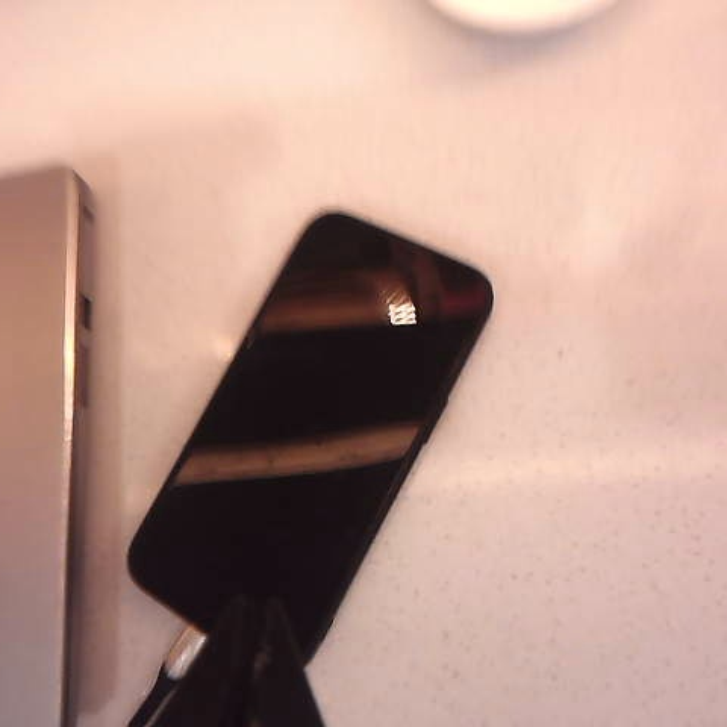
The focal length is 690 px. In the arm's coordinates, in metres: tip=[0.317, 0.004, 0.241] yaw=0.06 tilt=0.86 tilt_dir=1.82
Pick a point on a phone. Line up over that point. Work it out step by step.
Phone: at (315, 439)
Where the gripper would land: (398, 593)
Gap right in the image ≈ -0.029 m
Gap up in the image ≈ 0.053 m
Image right, in the arm's axes = (cos(yaw), sin(yaw)) = (cos(0.06), sin(0.06)) = (0.998, 0.060)
Image up, in the arm's axes = (-sin(yaw), cos(yaw)) = (-0.060, 0.998)
Move = gap right × image right + gap up × image up = -0.029 × (0.998, 0.060) + 0.053 × (-0.060, 0.998) = (-0.032, 0.051) m
Target = tip + move = (0.317, 0.004) + (-0.032, 0.051) = (0.285, 0.055) m
Length of the move = √((-0.032)² + 0.051²) = 0.060 m
Lined up before moving (within 0.02 m)? 0.060 ≥ 0.02, so no
